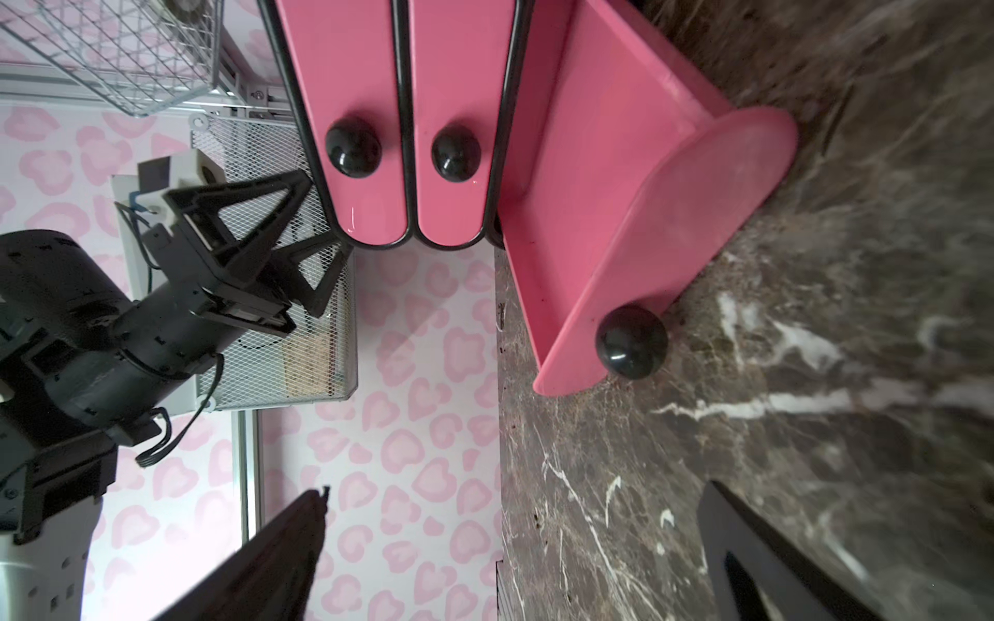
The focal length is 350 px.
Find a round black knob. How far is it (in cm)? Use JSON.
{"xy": [632, 342], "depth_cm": 14.6}
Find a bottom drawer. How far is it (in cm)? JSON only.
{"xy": [619, 161], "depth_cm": 18.3}
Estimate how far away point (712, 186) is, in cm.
10.6
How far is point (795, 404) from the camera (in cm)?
11.1
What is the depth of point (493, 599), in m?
0.631
